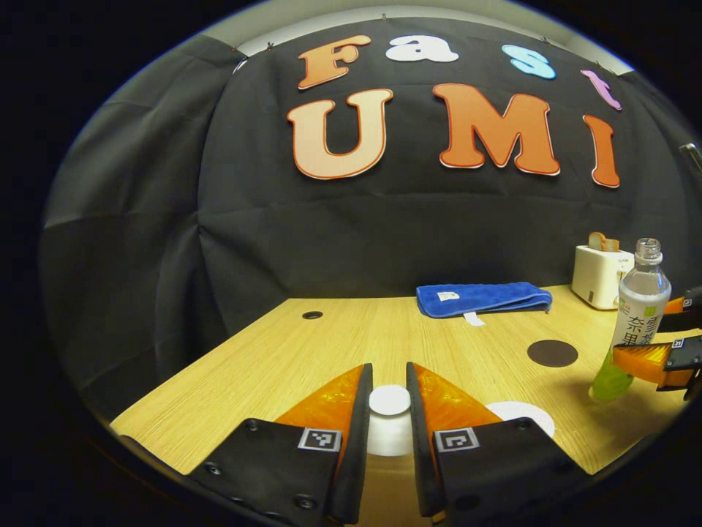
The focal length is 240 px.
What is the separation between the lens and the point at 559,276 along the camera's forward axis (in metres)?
0.505

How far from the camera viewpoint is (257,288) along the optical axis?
2.319 feet

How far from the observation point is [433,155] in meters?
0.525

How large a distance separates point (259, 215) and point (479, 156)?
64.6cm

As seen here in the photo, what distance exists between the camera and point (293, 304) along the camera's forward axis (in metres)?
0.685

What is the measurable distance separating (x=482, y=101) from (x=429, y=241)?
0.506 meters

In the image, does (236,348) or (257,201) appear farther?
(257,201)

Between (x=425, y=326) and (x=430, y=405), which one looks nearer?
(x=430, y=405)

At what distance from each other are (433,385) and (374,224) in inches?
21.62

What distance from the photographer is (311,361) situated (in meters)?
0.373

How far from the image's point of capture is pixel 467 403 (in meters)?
0.082

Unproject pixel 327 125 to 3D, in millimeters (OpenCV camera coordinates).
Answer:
(-86, -451, 569)

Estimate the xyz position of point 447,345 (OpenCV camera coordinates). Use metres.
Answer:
(0.173, 0.172, 0.381)

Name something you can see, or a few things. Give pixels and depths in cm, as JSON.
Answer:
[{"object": "lid", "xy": [390, 401], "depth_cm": 9.8}]

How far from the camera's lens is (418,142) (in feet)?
1.720

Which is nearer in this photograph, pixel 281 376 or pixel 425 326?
pixel 281 376

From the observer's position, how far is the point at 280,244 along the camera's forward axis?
0.680 metres

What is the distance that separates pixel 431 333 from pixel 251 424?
1.430 feet
